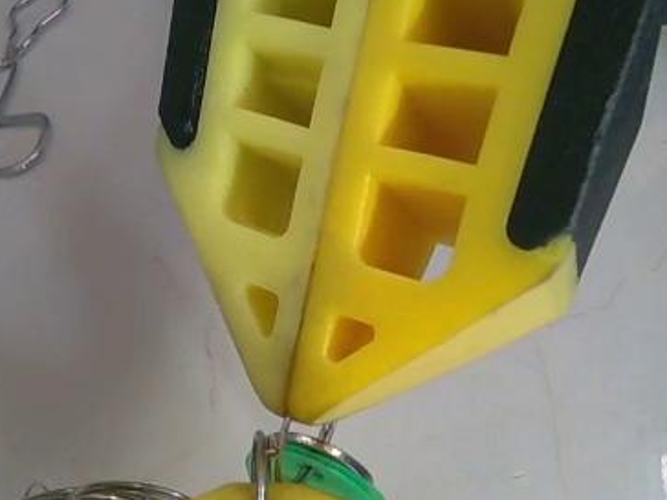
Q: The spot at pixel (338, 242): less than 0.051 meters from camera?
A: no
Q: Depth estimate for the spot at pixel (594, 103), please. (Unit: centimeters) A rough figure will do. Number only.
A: 7
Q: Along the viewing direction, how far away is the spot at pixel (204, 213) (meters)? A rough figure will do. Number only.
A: 0.09
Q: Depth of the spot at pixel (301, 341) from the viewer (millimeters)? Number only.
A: 85
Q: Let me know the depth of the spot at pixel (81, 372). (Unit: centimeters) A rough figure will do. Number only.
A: 29
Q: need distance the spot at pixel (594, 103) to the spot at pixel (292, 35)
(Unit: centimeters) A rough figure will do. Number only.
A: 3
